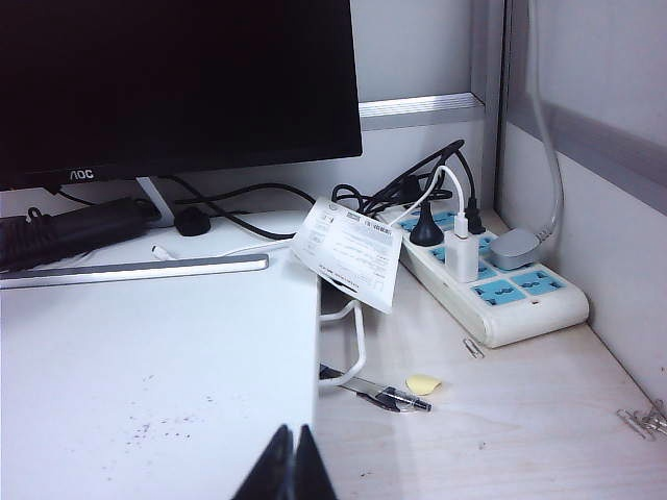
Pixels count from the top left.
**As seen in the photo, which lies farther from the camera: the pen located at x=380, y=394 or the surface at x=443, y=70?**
surface at x=443, y=70

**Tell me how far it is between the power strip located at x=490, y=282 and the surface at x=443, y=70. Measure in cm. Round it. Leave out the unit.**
33

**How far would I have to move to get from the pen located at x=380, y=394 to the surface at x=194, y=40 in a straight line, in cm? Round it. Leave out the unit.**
33

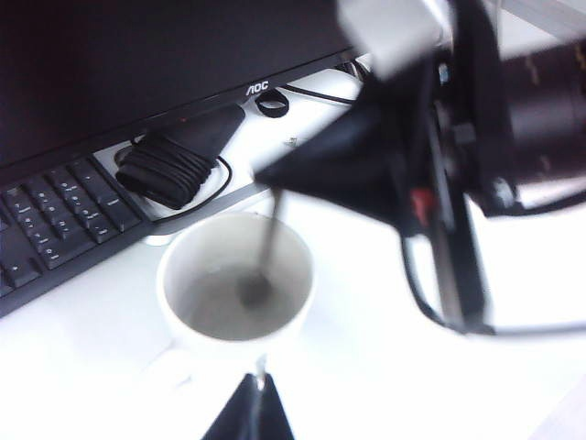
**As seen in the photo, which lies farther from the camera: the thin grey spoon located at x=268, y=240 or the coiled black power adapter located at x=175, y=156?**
coiled black power adapter

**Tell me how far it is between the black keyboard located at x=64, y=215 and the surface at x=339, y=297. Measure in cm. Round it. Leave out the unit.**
24

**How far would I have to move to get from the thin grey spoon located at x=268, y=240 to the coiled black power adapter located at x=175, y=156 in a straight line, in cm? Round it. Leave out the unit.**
18

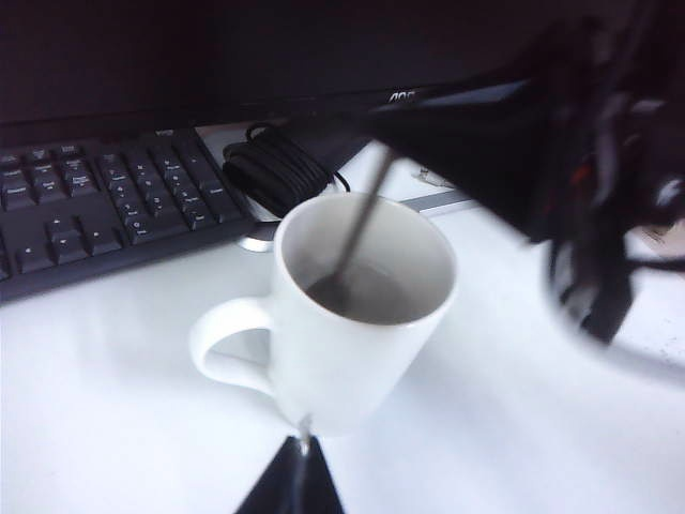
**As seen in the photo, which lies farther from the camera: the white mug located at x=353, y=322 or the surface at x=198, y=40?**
surface at x=198, y=40

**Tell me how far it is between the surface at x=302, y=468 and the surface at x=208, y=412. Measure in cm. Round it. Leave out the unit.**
21

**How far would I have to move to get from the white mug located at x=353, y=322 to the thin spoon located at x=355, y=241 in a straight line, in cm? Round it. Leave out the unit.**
8

